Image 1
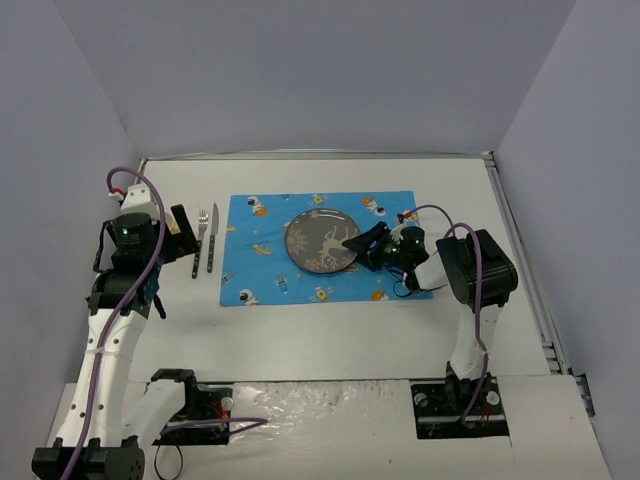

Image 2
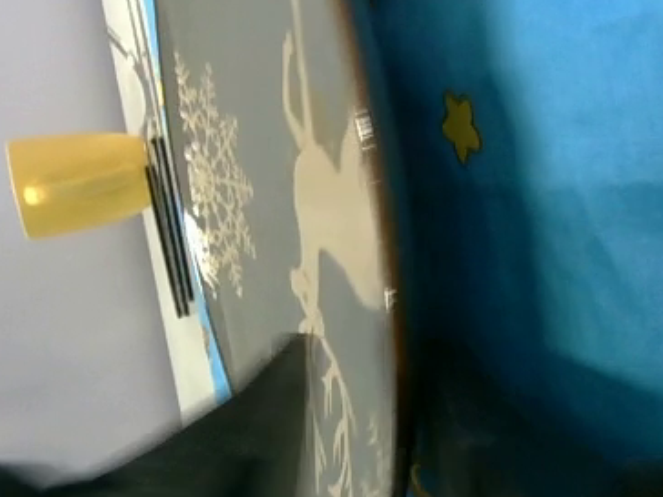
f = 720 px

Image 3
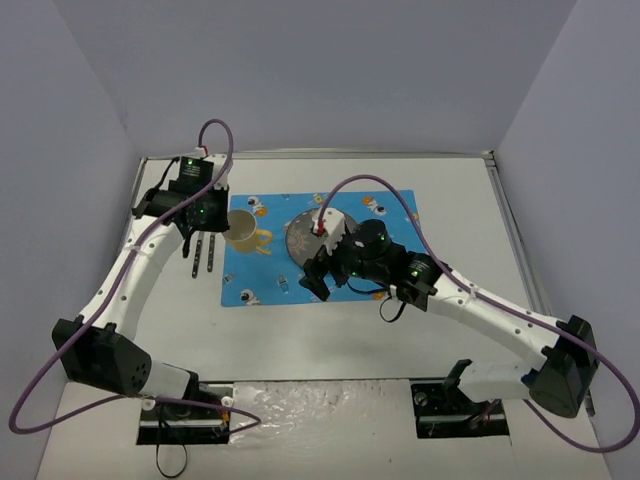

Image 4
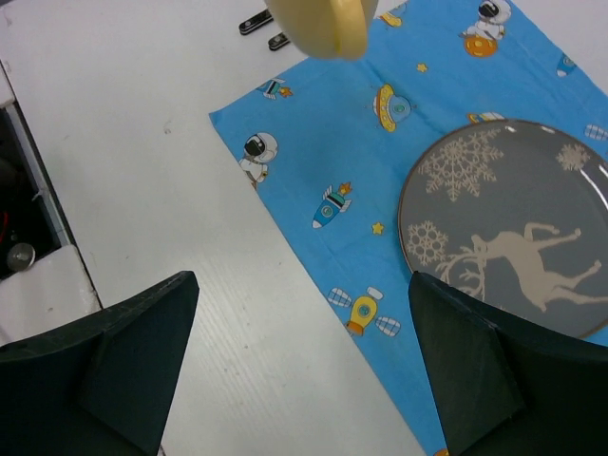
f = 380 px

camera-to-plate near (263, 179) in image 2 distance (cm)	22.9
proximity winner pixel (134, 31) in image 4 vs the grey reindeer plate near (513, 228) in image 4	grey reindeer plate near (513, 228) in image 4
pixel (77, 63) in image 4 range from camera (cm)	44.5
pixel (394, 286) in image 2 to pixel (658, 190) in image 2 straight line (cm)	4.0
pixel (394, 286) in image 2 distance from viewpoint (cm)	10.8
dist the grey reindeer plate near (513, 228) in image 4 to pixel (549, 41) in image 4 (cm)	22.5
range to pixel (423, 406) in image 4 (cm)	32.0
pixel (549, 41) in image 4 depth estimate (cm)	40.5
